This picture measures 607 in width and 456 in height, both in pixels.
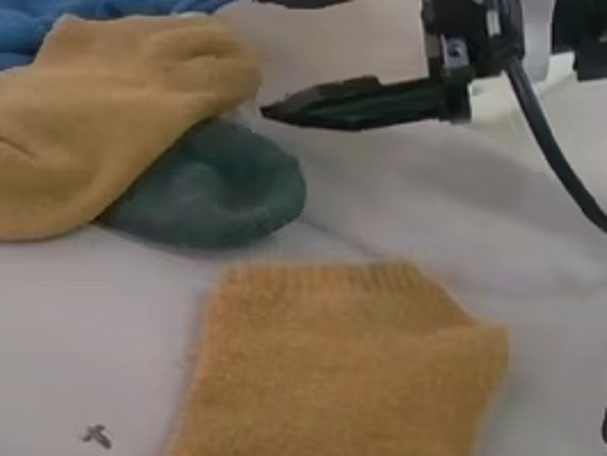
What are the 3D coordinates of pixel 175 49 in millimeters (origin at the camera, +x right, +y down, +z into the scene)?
(-54, -73, 386)

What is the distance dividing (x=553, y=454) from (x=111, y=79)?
0.215 m

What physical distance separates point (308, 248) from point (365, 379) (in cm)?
8.8

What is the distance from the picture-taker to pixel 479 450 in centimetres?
25.8

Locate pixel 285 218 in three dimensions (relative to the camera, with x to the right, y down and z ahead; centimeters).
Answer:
(-0.7, -0.3, 32.1)

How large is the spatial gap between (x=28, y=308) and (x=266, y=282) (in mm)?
72

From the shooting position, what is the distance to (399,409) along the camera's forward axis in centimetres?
24.5

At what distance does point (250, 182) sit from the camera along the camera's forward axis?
1.079 feet

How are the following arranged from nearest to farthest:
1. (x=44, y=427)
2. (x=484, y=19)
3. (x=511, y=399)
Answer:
1. (x=44, y=427)
2. (x=511, y=399)
3. (x=484, y=19)

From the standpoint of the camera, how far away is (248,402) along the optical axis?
0.236 meters

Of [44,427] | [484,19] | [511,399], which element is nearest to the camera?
[44,427]

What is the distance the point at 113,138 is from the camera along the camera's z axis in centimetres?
31.8

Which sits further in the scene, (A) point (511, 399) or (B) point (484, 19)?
(B) point (484, 19)

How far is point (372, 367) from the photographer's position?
0.839 feet

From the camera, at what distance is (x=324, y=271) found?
29.2cm

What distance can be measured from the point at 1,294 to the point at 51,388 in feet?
0.143

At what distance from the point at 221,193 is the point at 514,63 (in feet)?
0.361

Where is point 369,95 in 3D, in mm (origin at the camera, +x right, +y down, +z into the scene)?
(25, -50, 367)

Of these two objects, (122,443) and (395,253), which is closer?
(122,443)

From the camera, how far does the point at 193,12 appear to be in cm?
41.7

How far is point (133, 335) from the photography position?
26.2 cm

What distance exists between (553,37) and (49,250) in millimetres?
199

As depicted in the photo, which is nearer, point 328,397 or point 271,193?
point 328,397
